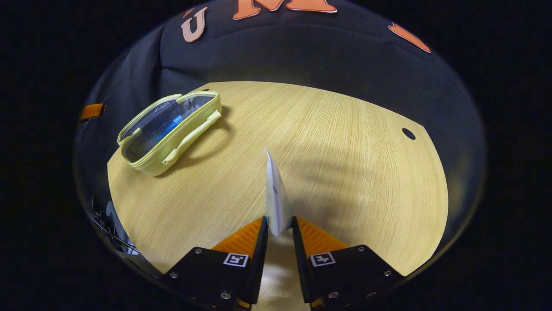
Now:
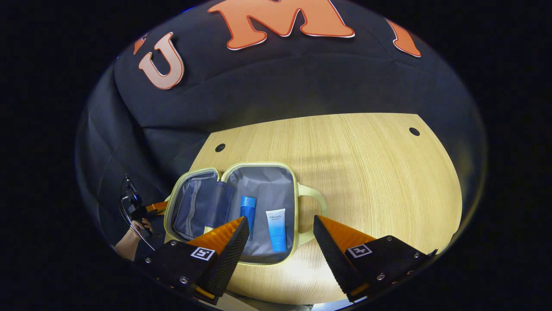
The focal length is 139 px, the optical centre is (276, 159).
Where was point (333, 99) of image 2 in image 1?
[312, 68]
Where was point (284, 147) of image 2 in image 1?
[243, 99]
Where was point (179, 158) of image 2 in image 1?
hidden
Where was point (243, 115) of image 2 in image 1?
[233, 70]
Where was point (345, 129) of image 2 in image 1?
[314, 100]
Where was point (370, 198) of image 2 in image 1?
[279, 161]
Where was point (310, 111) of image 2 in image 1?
[288, 77]
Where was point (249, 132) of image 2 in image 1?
[233, 87]
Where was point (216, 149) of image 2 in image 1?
hidden
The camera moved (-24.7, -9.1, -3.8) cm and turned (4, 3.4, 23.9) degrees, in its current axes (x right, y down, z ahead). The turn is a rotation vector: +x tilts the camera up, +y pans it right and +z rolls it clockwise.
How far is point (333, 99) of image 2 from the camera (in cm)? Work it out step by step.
In image 1: (312, 68)
Lens distortion: too large to triangulate
Depth by eye ≈ 42.0 cm
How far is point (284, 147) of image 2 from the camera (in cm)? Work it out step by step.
In image 1: (243, 99)
Lens distortion: too large to triangulate
Depth by eye ≈ 47.7 cm
